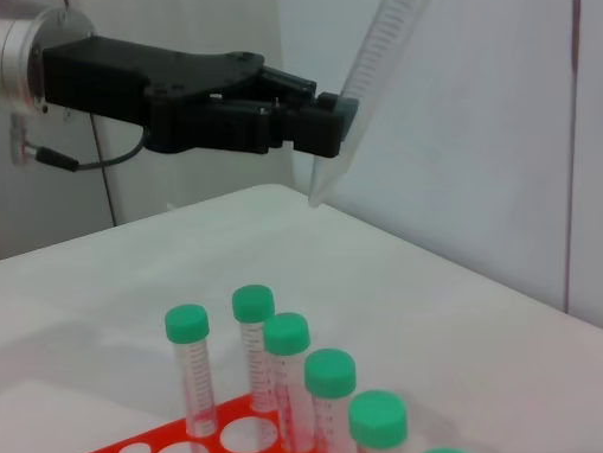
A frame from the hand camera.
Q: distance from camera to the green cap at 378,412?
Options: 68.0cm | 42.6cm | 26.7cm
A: 26.7cm
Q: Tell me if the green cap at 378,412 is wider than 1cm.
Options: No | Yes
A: Yes
